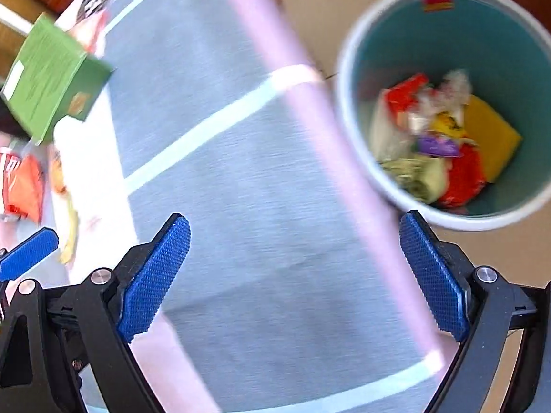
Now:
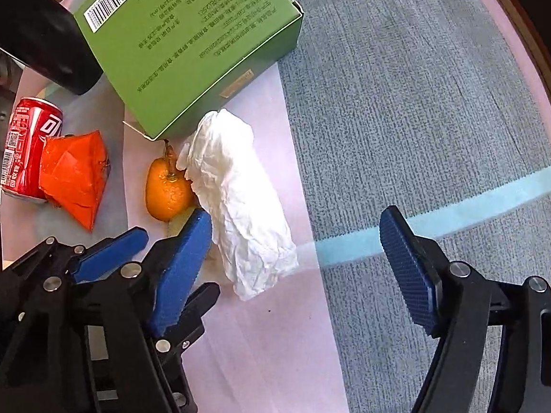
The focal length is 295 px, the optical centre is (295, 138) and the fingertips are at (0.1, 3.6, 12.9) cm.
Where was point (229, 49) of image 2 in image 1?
[58, 87]
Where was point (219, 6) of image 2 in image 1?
[51, 67]
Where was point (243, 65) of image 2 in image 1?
[68, 93]
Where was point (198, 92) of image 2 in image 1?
[50, 113]
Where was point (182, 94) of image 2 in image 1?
[45, 118]
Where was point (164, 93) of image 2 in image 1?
[38, 120]
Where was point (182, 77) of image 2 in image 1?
[43, 109]
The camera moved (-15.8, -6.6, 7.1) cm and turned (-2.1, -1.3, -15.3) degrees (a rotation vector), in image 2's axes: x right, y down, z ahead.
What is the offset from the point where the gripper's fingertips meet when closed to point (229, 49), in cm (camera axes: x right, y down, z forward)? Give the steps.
Match in image 1: (58, 87)
Lens distortion: too large to triangulate
Estimated depth ≈ 13.0 cm
Right of the camera ≈ -3.1 cm
Down from the camera ≈ -4.2 cm
Offset = (right, down, depth) - fingertips = (-3.1, -4.2, 13.0) - (0.1, 3.6, 12.9) = (-3.2, -7.8, 0.1) cm
Between the fingers? no
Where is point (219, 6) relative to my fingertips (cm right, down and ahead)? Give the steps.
Match in image 1: (51, 67)
Lens distortion: too large to triangulate
Estimated depth ≈ 12.6 cm
Right of the camera ≈ -3.6 cm
Down from the camera ≈ -6.3 cm
Offset = (right, down, depth) - fingertips = (-3.6, -6.3, 12.6) - (0.1, 3.6, 12.9) = (-3.7, -9.9, -0.3) cm
Between the fingers? no
